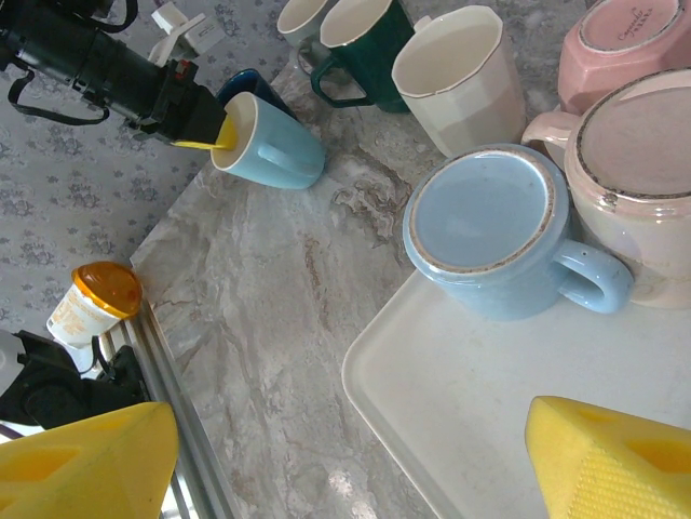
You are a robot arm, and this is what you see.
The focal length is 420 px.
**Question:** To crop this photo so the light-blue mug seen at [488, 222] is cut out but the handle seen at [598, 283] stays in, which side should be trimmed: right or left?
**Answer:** Left

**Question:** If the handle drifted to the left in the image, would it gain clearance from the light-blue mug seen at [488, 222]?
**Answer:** No

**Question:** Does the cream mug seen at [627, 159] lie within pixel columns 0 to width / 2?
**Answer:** No

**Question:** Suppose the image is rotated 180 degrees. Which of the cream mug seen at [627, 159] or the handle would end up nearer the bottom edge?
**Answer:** The cream mug

